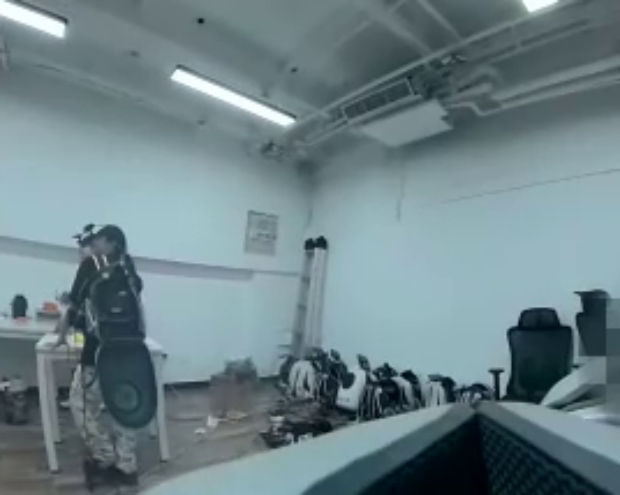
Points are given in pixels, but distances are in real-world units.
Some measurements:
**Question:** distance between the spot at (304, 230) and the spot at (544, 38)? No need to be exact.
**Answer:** 4.0 meters

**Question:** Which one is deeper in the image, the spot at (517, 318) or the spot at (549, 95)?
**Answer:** the spot at (517, 318)

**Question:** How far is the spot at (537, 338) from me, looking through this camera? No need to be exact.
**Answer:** 2.3 meters

